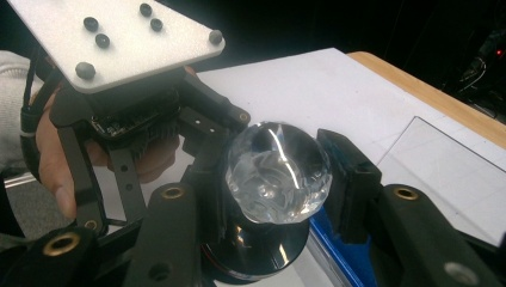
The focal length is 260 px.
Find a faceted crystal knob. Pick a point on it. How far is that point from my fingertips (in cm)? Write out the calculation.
Where the fingertips would meet: pixel (273, 158), depth ≈ 11.2 cm
Faceted crystal knob: pixel (278, 177), depth ≈ 8.1 cm
Ahead = object depth - fingertip depth = 8.1 - 11.2 = -3.1 cm
Right of the fingertips ≈ -0.1 cm
Down from the fingertips ≈ 0.4 cm
Distance = √(ahead² + right² + down²) = √((-3.1)² + (-0.1)² + 0.4²) = 3.1 cm
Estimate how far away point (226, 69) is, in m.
0.487
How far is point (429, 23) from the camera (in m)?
1.210
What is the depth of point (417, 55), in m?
1.311
